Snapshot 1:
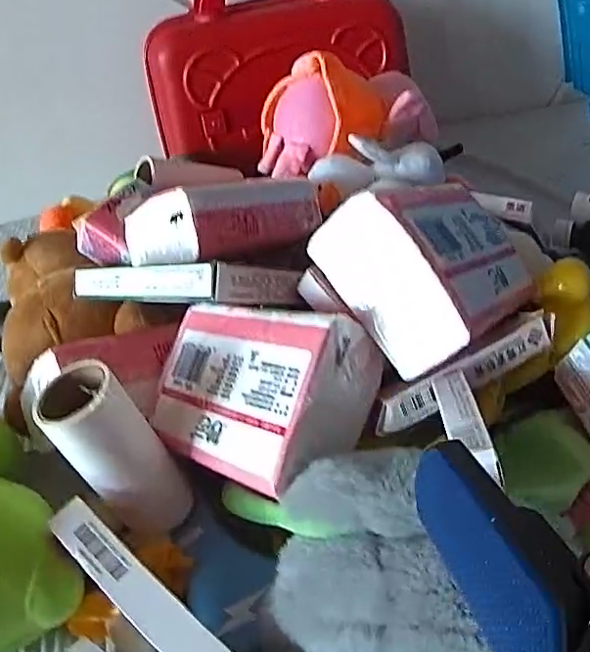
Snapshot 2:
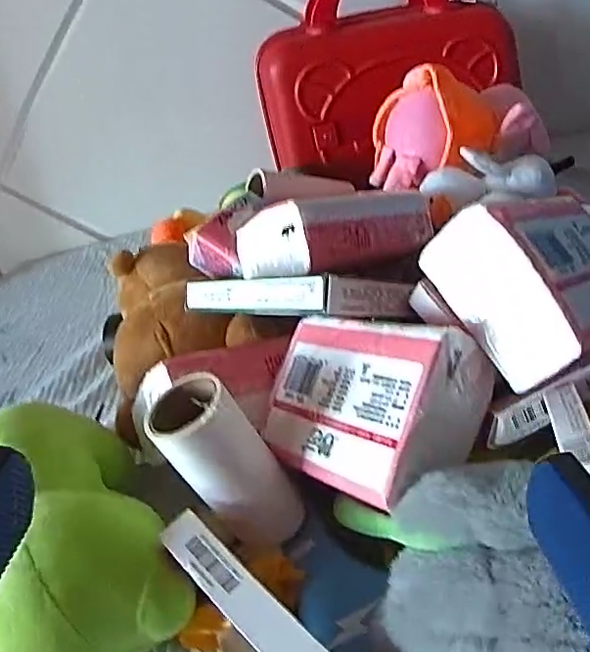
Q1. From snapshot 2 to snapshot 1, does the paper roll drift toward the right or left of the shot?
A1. left

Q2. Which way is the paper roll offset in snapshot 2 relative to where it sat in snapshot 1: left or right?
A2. right

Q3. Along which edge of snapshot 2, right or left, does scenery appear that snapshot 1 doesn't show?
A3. left

